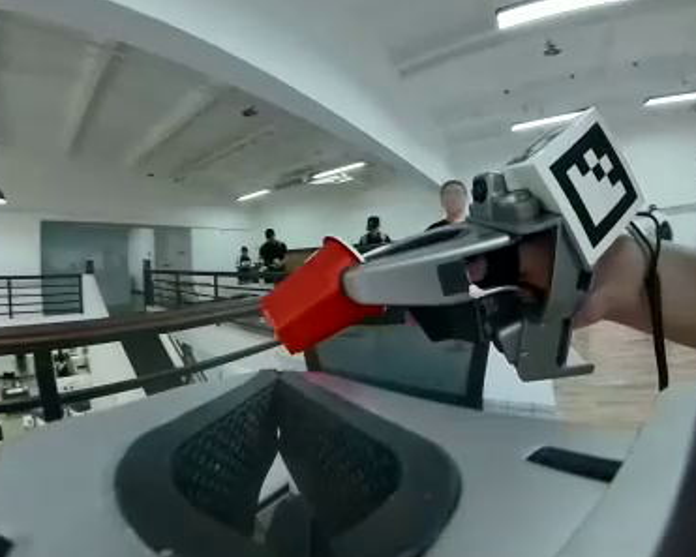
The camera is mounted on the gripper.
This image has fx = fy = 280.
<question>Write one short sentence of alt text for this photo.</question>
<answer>A hand-held gripper with a black-and-white marker holds a red cup in a large white room with railings and people in the background.</answer>
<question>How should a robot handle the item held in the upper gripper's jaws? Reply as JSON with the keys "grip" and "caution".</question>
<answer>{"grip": "light, steady pressure on the sides", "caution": "avoid squeezing hard, as thin walls could crush"}</answer>
<question>the depth at the cup at pixel (312, 299)? [metres]</question>
<answer>0.20 metres</answer>
<question>I want to know how far the surface at (190, 109) is from the camera. [metres]</question>
<answer>3.66 metres</answer>
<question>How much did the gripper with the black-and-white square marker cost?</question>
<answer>Can't tell from the photo.</answer>
